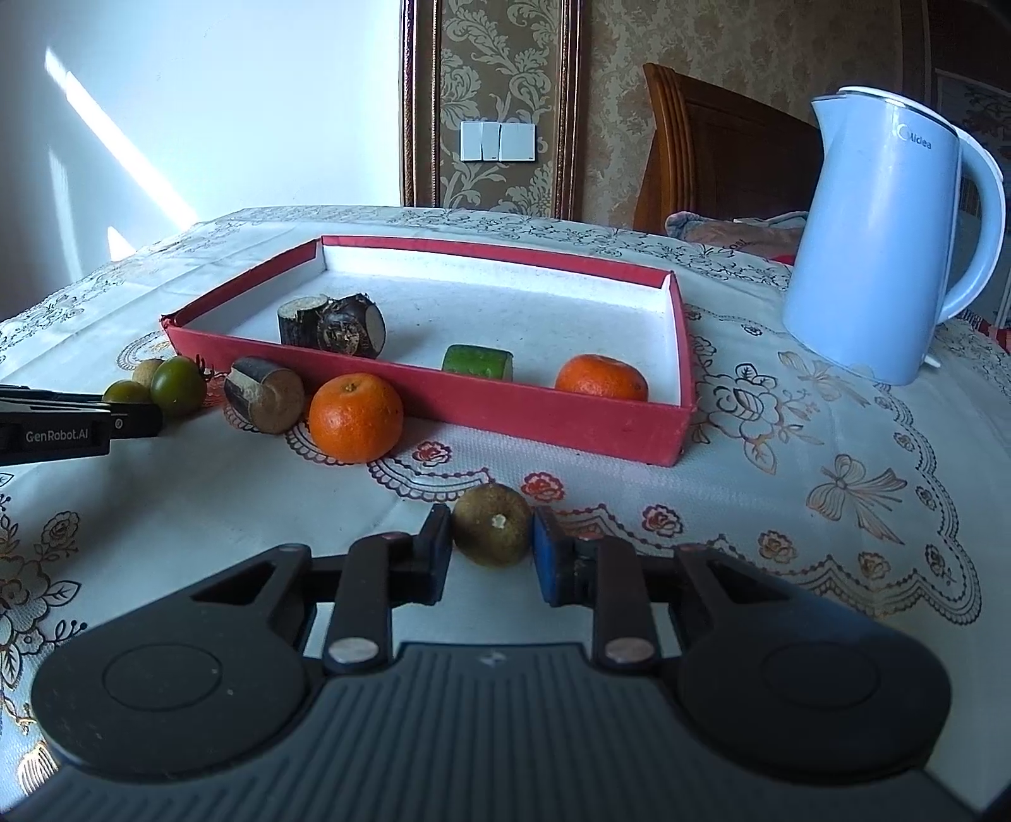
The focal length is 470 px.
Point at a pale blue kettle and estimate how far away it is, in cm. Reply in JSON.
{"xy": [869, 295], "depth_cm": 27.1}
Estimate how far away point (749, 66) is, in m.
1.064
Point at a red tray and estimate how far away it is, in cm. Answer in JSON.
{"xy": [644, 432], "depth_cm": 19.7}
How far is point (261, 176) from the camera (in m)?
0.839
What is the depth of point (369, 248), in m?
0.396
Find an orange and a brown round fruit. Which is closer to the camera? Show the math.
Orange: pixel (356, 415), depth ≈ 19.2 cm
Brown round fruit: pixel (490, 515), depth ≈ 13.3 cm
Depths: 13.3 < 19.2
Answer: brown round fruit
